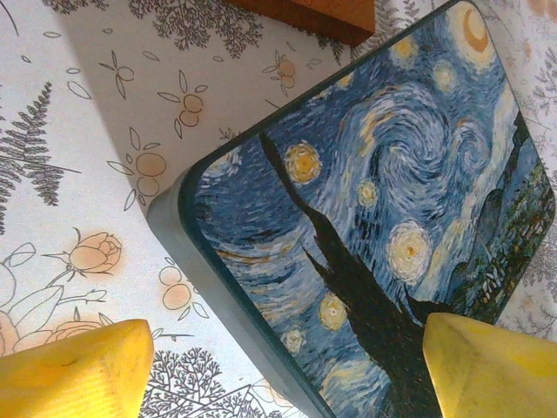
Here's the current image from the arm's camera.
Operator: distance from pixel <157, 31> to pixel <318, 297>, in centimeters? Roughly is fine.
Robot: Somewhere around 14 cm.
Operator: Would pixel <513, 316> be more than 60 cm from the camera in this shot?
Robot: No
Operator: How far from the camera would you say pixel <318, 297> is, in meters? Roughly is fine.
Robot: It's about 0.10 m away.
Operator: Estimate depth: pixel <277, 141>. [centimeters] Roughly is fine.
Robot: That's 10 cm.
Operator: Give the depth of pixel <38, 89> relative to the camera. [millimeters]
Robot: Its depth is about 135 mm.
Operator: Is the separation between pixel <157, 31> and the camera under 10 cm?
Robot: No
